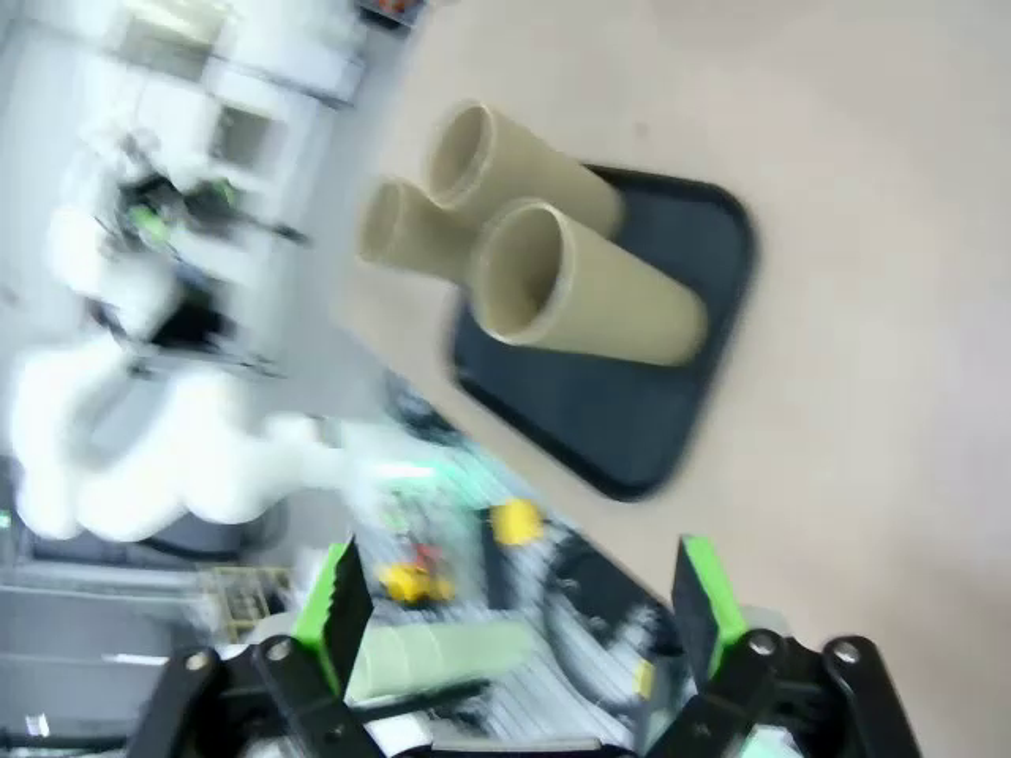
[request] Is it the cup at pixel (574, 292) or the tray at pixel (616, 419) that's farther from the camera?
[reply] tray
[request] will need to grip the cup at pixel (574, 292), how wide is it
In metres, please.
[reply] 0.074
